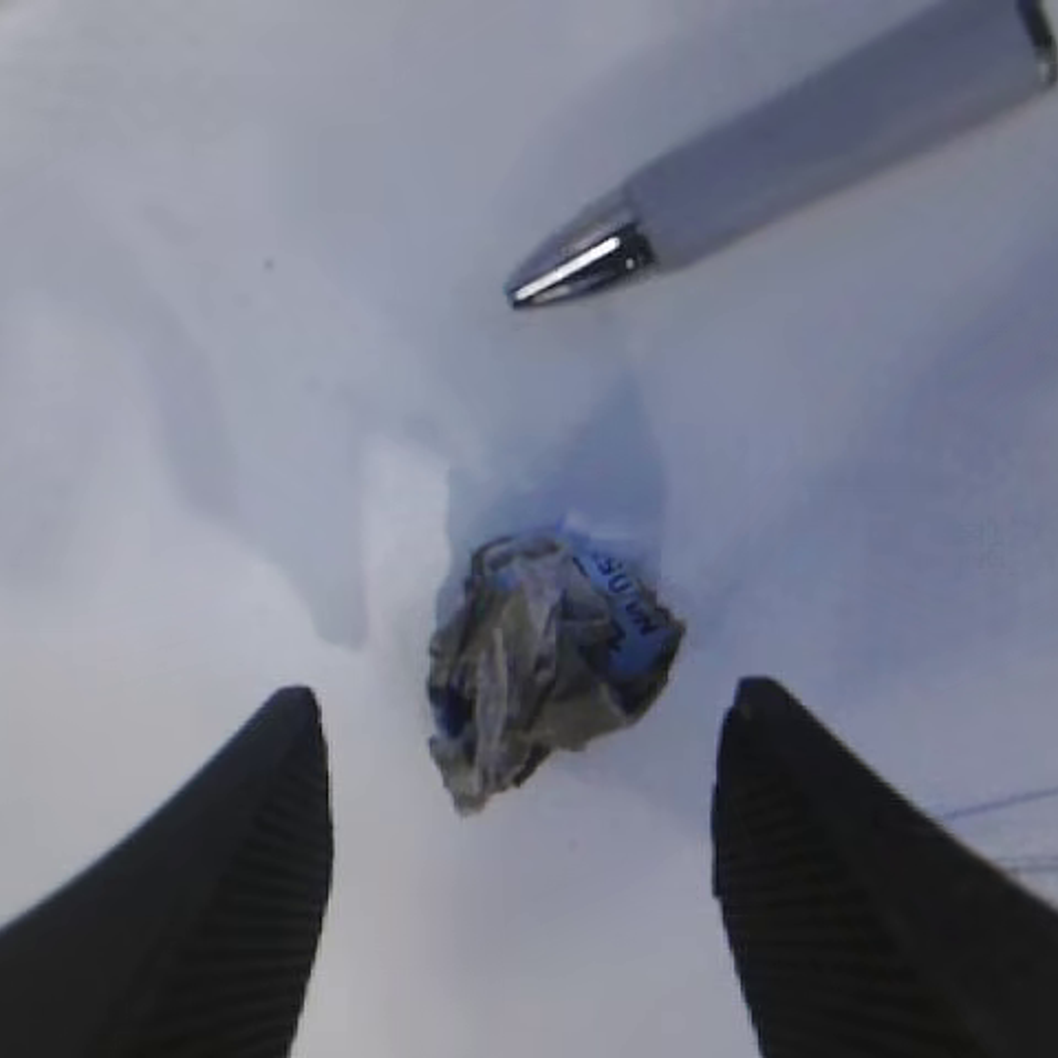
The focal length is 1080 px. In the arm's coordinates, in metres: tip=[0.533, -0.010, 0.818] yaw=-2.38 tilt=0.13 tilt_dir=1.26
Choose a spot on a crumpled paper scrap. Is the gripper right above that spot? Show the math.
Crumpled paper scrap: at (543, 664)
Going straight down, the gripper lands at: (518, 684)
Offset right in the picture: about 0.003 m
Offset up in the picture: about 0.001 m
Picture right, in the arm's axes = (cos(yaw), sin(yaw)) = (cos(-2.38), sin(-2.38)) = (-0.724, -0.690)
Picture up, in the arm's axes = (-sin(yaw), cos(yaw)) = (0.690, -0.724)
Move = offset right * picture right + offset up * picture up = 0.003 * (-0.724, -0.690) + 0.001 * (0.690, -0.724) = (-0.001, -0.003) m
Goal = tip + move = (0.533, -0.010) + (-0.001, -0.003) = (0.532, -0.013) m
Distance to move = sqrt((-0.001)^2 + (-0.003)^2) = 0.003 m
Lined up (within 0.02 m)? 0.003 < 0.02, so yes
